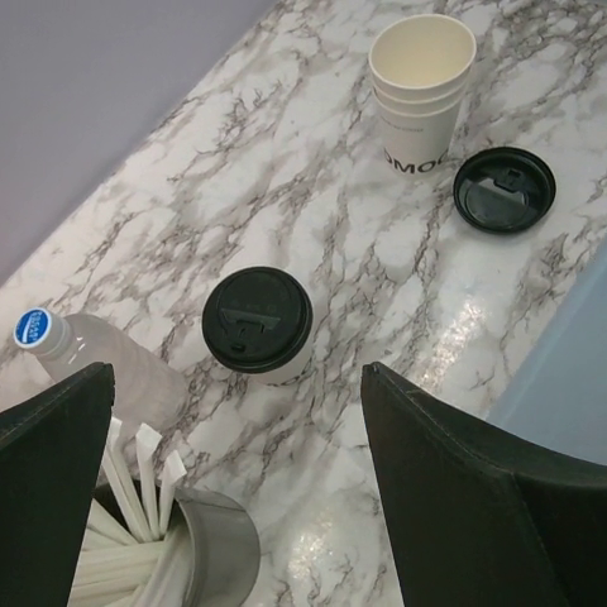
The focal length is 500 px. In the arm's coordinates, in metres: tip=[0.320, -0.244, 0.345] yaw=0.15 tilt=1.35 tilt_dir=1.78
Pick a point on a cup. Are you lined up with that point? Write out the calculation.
Cup: at (423, 56)
Spot straight below the gripper: (339, 496)
Error right in the image ≈ 0.117 m
Error up in the image ≈ 0.361 m
Image right, in the arm's axes = (cos(yaw), sin(yaw)) = (cos(0.15), sin(0.15)) = (0.989, 0.149)
Image up, in the arm's axes = (-sin(yaw), cos(yaw)) = (-0.149, 0.989)
Move = error right × image right + error up × image up = 0.117 × (0.989, 0.149) + 0.361 × (-0.149, 0.989) = (0.062, 0.374) m
Goal = tip + move = (0.320, -0.244) + (0.062, 0.374) = (0.382, 0.130) m
Distance to move = √(0.062² + 0.374²) = 0.379 m
Lined up (within 0.02 m)? 0.379 ≥ 0.02, so no
